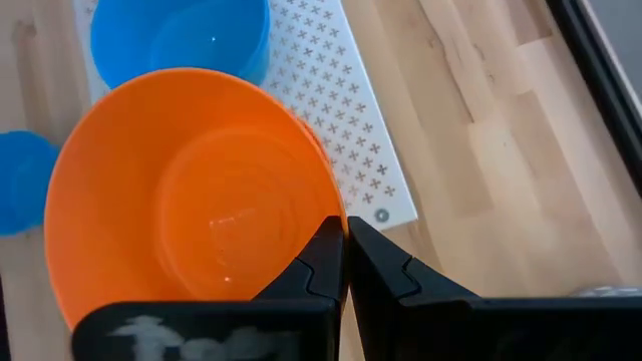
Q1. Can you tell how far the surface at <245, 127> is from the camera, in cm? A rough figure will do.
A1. around 15cm

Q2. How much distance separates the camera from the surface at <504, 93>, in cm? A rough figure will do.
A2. around 36cm

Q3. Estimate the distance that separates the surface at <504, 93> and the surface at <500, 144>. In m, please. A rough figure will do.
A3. around 0.06m

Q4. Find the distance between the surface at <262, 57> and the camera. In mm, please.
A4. around 211mm

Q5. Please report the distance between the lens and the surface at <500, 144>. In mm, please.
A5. around 355mm

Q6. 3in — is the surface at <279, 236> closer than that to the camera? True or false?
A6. false

